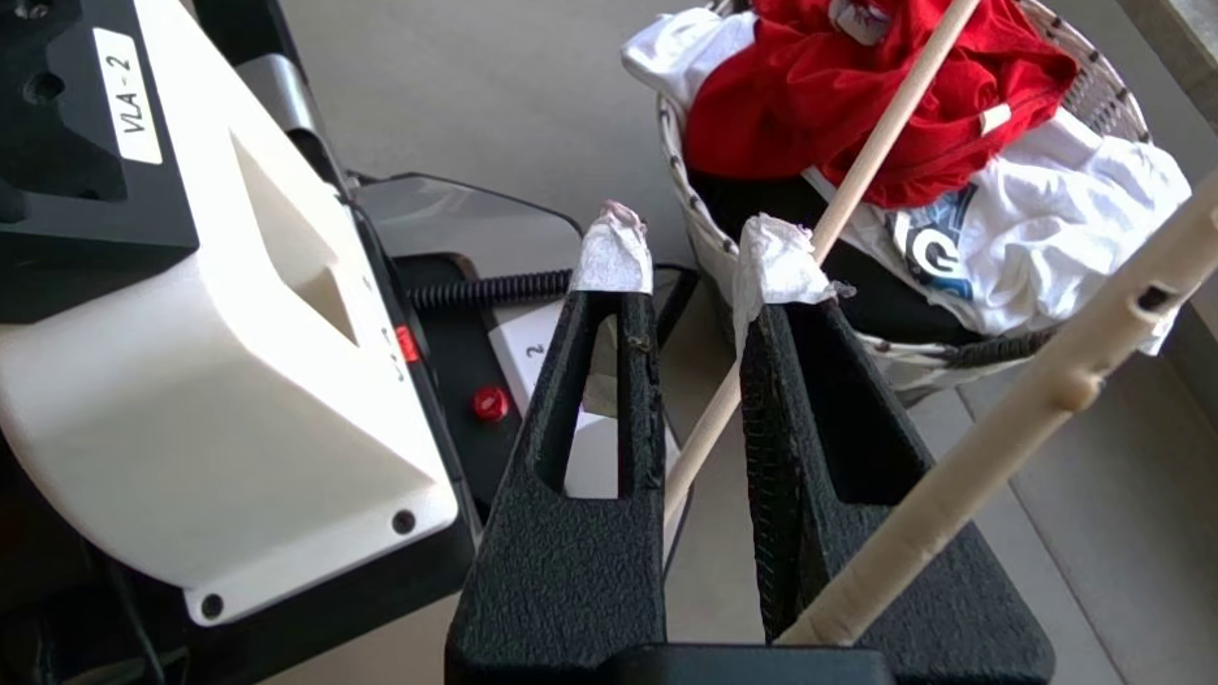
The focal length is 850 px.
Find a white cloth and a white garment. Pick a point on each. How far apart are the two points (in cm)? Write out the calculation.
White cloth: pixel (1009, 253), depth ≈ 58.3 cm
White garment: pixel (690, 41), depth ≈ 65.7 cm
Difference in the image plane ≈ 27.0 cm
Depth difference = 65.7 − 58.3 = 7.4 cm
Straight-line distance = √(difference in the image plane² + depth difference²) = √(27.0² + 7.4²) = 28.0 cm
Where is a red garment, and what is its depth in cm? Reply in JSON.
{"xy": [794, 99], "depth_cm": 57.2}
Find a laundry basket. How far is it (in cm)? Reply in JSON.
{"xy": [927, 366], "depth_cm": 56.7}
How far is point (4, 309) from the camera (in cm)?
19.1
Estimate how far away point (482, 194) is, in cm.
71.3
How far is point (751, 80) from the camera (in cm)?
61.8
